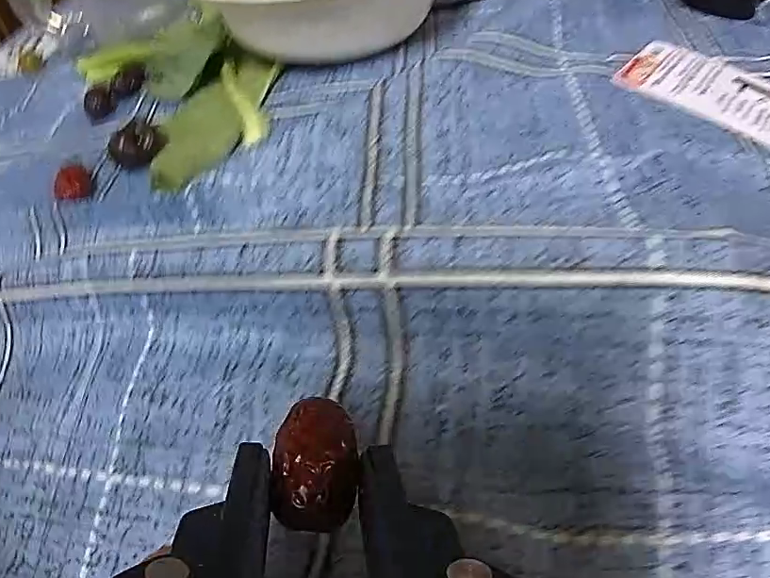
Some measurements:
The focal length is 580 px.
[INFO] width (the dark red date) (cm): 1.9
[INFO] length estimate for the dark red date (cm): 2.9
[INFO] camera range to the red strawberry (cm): 26.6
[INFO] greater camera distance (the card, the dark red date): card
